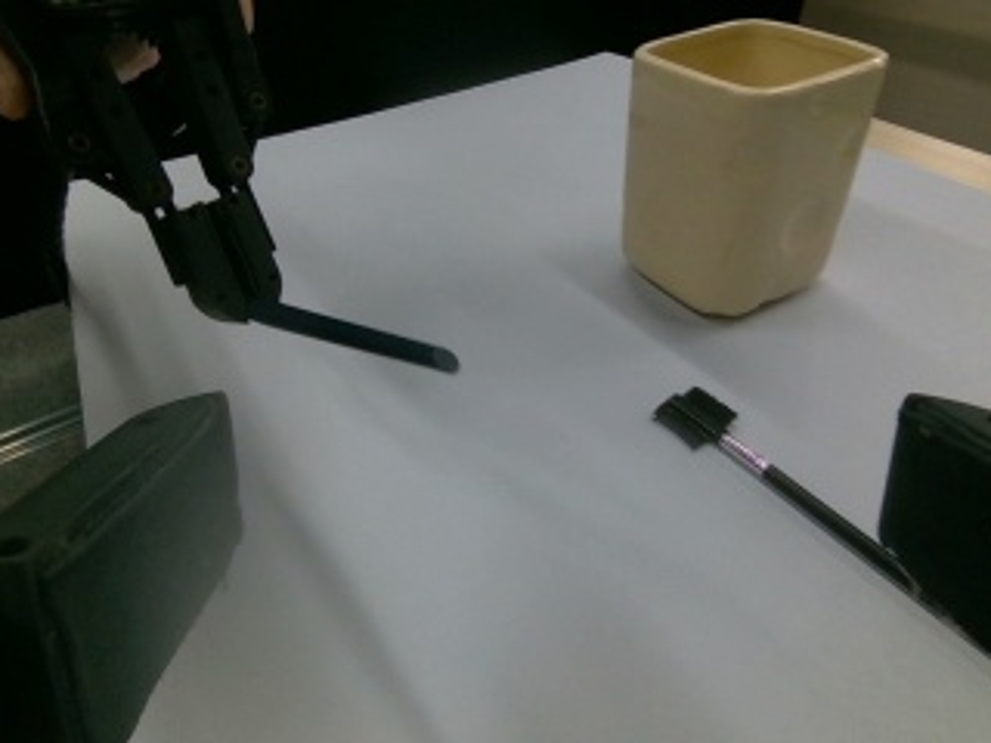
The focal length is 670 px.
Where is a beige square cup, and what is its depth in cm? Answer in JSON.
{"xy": [747, 153], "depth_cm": 26.0}
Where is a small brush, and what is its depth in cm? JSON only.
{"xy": [698, 416], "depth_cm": 26.9}
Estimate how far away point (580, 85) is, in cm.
57.6
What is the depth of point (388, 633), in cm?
21.2
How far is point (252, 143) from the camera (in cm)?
21.8
